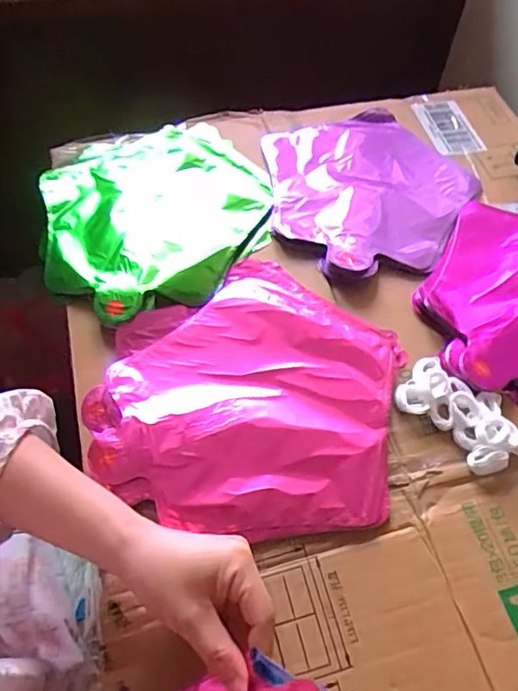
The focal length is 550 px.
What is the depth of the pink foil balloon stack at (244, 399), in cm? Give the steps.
Edge pixels: (82, 405), (391, 403)
True size ≈ 26.3 cm
Size in pixels = √((391 - 82)² + (405 - 403)²) = 309 px
Distance from the camera = focal length · true size / size in pixels = 550 · 26.3 / 309 = 46.8 cm
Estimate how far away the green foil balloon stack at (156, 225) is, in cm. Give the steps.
Edge pixels: (45, 225), (270, 224)
True size ≈ 23.7 cm
Size in pixels = √((270 - 45)² + (225 - 224)²) = 225 px
Distance from the camera = focal length · true size / size in pixels = 550 · 23.7 / 225 = 57.9 cm
